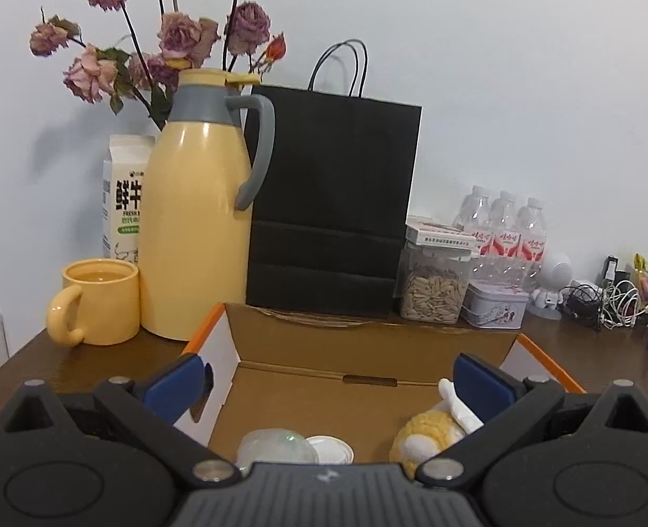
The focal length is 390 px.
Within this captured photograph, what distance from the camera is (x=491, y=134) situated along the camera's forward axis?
670 millimetres

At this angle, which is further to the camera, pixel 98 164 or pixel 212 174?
pixel 98 164

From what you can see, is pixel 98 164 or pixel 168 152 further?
pixel 98 164

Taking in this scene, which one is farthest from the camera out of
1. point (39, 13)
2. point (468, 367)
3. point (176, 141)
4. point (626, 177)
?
point (626, 177)

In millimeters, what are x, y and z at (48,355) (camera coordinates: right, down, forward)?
(-300, 101, 342)

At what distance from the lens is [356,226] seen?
577 millimetres

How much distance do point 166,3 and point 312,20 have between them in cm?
27.5

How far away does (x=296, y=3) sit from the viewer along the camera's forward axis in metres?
0.585

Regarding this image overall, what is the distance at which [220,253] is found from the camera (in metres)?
0.435

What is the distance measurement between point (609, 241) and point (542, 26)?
0.511m

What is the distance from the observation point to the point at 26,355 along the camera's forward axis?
0.328 meters

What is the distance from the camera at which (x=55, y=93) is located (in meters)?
0.578

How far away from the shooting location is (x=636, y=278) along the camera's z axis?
0.724 m

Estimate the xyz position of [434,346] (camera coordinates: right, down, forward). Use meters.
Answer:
(0.118, 0.089, 0.403)

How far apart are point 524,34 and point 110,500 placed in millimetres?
876

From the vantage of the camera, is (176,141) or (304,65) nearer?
(176,141)

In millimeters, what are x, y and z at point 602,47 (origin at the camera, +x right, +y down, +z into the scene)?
(635, -494, 627)

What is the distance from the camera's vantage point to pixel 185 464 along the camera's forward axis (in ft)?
0.201

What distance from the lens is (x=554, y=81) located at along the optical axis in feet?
2.125

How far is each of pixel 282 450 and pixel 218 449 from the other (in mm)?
98

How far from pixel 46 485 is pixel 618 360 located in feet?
2.386

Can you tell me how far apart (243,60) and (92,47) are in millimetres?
219

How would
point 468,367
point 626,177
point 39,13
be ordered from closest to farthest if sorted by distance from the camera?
point 468,367, point 39,13, point 626,177
